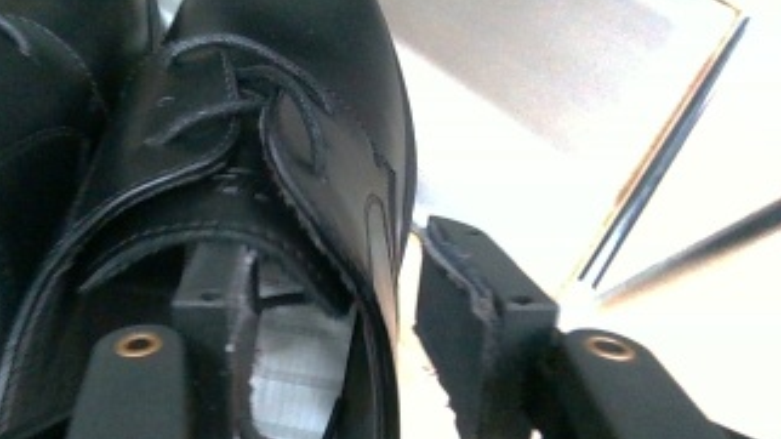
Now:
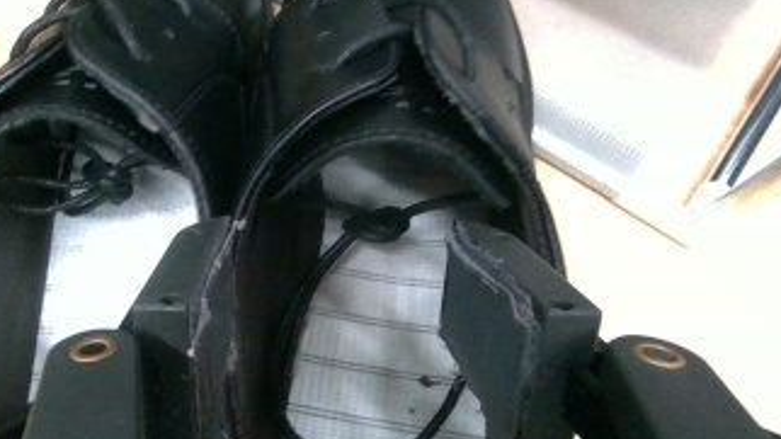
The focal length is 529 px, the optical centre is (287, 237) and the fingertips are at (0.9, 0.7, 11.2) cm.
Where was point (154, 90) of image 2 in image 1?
out of view
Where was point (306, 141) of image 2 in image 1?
[113, 231]
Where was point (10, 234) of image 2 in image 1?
out of view
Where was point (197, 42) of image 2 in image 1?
[29, 87]
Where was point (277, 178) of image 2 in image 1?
[82, 268]
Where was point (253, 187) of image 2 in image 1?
[46, 280]
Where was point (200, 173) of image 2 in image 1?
out of view
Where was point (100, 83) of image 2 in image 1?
out of view
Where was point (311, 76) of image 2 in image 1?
[140, 148]
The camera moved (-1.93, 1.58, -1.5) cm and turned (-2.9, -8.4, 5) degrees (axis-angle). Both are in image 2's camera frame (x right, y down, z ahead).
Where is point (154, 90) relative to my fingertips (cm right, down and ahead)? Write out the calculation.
In image 1: out of view, so can't triangulate
Depth ≈ 12.6 cm
Right of the camera = (x − centre x) × depth / focal length = (154 − 287) × 12.6 / 529 = -3.2 cm
Down from the camera = (y − centre y) × depth / focal length = (90 − 237) × 12.6 / 529 = -3.5 cm
Offset = (right, down, depth) − fingertips = (-3.2, -3.5, 12.6) − (0.9, 0.7, 11.2) = (-4.1, -4.2, 1.4) cm
Between the fingers? no
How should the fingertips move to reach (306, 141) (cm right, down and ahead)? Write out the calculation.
In image 1: (113, 231)
Lens distortion: small
Without the rotation = (113, 231) rotated by (2.9, 8.4, -5) degrees = (194, 216)
Shift in x = 194 − 306 = -112 px
Pixels from centre = 194 − 287 = -93 px
Depth = (focal length × move right − pixels from centre × move ahead) / shift = (529 × (-1.93) − (-93) × (-1.5)) / (-112) = (-1020.97 − 139.5) / (-112) = -1160.47 / (-112) = 10.4 cm
Right of the camera = (x − centre x) × depth / focal length = (306 − 287) × 10.4 / 529 = 0.4 cm
Down from the camera = (y − centre y) × depth / focal length = (141 − 237) × 10.4 / 529 = -1.9 cm
Offset = (right, down, depth) − fingertips = (0.4, -1.9, 10.4) − (0.9, 0.7, 11.2) = (-0.5, -2.6, -0.8) cm
Between the fingers? no
